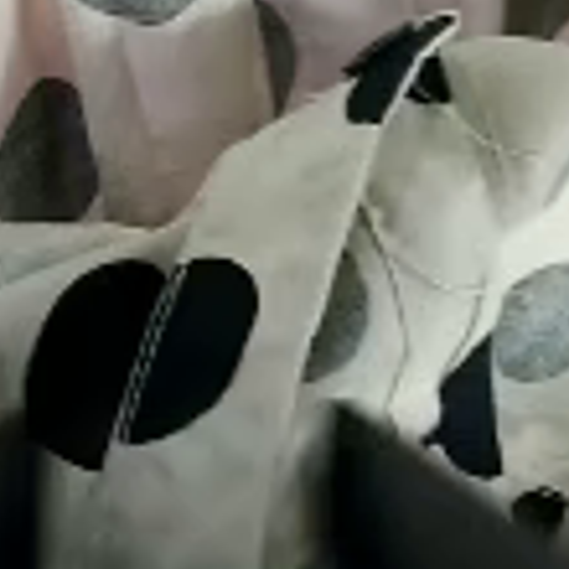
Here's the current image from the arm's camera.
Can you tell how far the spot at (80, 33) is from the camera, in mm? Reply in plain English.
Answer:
The spot at (80, 33) lies at roughly 190 mm from the camera.
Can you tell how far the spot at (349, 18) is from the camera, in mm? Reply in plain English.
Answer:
The spot at (349, 18) lies at roughly 214 mm from the camera.
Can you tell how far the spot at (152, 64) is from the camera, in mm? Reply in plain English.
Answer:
The spot at (152, 64) lies at roughly 195 mm from the camera.
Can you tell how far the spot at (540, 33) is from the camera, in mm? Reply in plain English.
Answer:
The spot at (540, 33) lies at roughly 237 mm from the camera.
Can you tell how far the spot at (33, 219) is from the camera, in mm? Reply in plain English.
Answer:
The spot at (33, 219) lies at roughly 198 mm from the camera.
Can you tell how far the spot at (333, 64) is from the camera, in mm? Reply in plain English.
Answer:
The spot at (333, 64) lies at roughly 216 mm from the camera.
